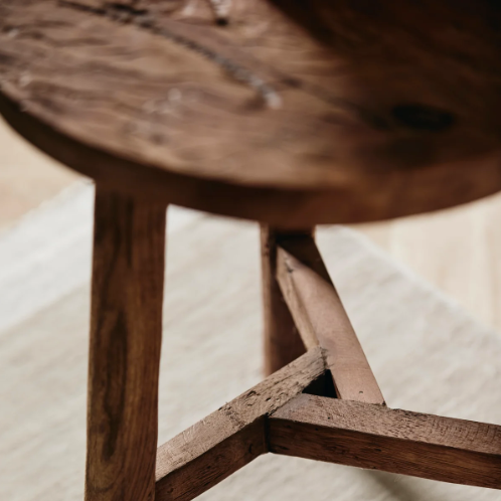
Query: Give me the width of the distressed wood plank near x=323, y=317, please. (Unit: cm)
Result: 3.6 centimetres
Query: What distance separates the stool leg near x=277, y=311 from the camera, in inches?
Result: 36.3 inches
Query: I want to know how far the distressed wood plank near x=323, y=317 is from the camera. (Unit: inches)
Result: 33.3 inches
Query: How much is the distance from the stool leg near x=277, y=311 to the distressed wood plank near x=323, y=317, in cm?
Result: 8.3 centimetres
